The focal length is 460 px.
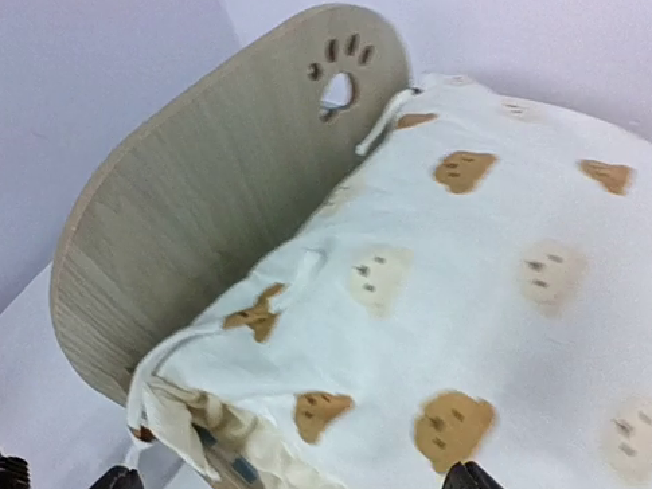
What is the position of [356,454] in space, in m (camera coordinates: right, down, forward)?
(0.015, 0.098, 0.201)

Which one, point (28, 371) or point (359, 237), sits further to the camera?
point (28, 371)

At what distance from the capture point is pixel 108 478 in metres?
0.080

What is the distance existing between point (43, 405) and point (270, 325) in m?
0.375

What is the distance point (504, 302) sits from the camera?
0.678 ft

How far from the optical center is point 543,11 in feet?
1.219

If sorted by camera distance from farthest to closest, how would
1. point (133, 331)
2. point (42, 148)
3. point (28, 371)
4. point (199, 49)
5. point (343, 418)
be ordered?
point (199, 49) > point (42, 148) > point (28, 371) > point (133, 331) > point (343, 418)

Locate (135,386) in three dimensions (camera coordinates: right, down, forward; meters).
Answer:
(-0.116, 0.086, 0.256)

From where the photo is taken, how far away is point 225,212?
0.316 meters

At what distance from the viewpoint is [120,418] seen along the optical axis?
1.361 ft

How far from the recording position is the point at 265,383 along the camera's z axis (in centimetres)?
23.9

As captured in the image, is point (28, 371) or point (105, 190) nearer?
point (105, 190)

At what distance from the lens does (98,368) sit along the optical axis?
0.273 meters

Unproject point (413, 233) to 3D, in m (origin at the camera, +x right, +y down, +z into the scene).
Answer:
(0.047, -0.006, 0.244)

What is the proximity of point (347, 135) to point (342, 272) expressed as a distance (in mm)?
184

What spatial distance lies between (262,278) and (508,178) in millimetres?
162

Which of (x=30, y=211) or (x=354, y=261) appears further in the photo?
(x=30, y=211)

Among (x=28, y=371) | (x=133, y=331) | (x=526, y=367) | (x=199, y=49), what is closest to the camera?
(x=526, y=367)

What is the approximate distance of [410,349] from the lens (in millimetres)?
211

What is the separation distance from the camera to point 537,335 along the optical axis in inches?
7.62

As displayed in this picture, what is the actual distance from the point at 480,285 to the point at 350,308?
66 mm

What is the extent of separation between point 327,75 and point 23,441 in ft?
1.641

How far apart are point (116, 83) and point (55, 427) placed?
48.5 cm
